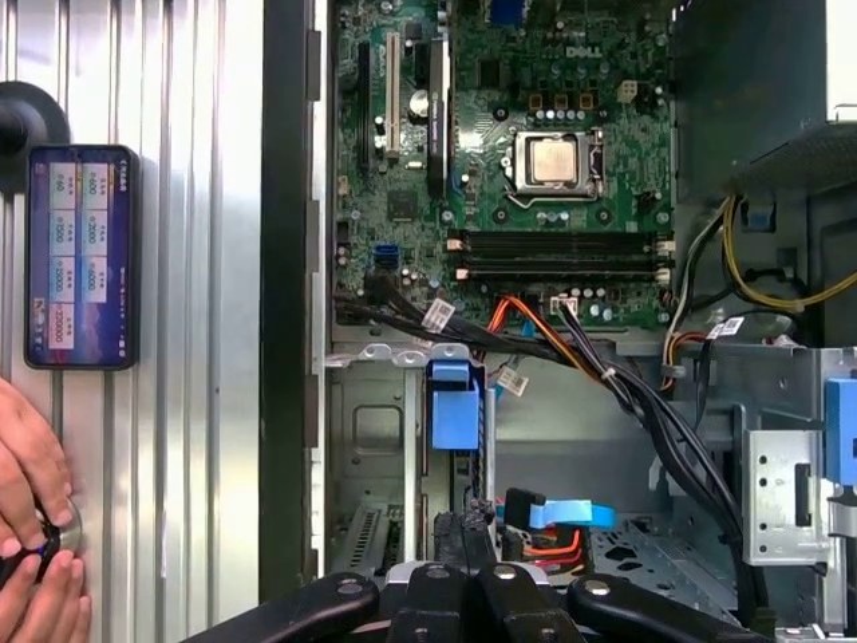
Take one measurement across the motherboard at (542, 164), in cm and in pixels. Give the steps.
Actual size ≈ 24.3 cm
Edges: (338, 164), (670, 164)
Size in the image = 670 − 338 = 332 px
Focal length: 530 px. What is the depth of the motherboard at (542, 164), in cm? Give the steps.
Distance = focal length × actual size / size in the image = 530 × 24.3 / 332 = 38.8 cm
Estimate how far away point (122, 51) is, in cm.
40.2
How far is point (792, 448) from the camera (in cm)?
23.6
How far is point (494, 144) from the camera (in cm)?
38.4
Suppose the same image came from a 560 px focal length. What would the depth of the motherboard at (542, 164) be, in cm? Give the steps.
Distance = focal length × actual size / size in the image = 560 × 24.3 / 332 = 41.0 cm
